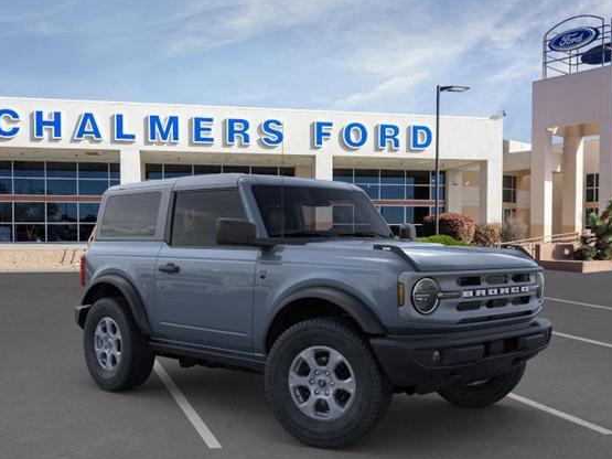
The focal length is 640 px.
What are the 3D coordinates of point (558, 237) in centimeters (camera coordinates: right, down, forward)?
(1362, 45, 3466)

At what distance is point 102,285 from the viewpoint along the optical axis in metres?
6.59

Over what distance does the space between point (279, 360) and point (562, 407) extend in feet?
8.98

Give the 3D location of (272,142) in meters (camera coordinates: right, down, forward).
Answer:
(-1.71, -4.46, 33.33)

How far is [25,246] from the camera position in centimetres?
3120

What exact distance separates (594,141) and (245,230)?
4635 cm

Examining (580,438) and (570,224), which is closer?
(580,438)

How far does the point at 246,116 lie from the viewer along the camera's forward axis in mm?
33140

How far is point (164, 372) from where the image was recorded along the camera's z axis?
7.12 meters

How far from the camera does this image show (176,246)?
587 centimetres

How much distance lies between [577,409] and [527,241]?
24633mm

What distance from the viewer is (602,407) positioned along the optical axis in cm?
571

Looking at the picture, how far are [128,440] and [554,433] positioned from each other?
3.27 m

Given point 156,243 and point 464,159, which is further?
point 464,159

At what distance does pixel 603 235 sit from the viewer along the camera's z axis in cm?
2498

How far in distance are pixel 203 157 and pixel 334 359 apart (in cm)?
3146

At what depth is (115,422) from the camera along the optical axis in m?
5.23

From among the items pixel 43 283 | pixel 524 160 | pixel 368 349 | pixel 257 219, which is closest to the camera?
pixel 368 349

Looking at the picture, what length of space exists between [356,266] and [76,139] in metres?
29.5

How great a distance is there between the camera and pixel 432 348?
423 cm

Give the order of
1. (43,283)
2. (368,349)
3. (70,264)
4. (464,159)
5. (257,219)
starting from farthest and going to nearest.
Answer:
1. (464,159)
2. (70,264)
3. (43,283)
4. (257,219)
5. (368,349)

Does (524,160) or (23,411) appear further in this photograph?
(524,160)

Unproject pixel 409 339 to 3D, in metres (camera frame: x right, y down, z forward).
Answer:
(0.70, 0.74, 4.31)
